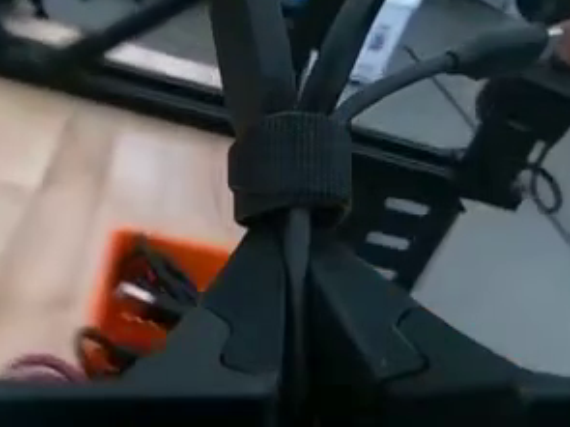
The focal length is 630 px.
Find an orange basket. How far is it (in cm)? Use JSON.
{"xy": [199, 259], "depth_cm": 32.4}
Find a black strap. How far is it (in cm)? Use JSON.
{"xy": [290, 157], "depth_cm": 10.5}
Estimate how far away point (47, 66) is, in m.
0.583
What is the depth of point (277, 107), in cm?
11.4
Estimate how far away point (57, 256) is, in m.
0.395
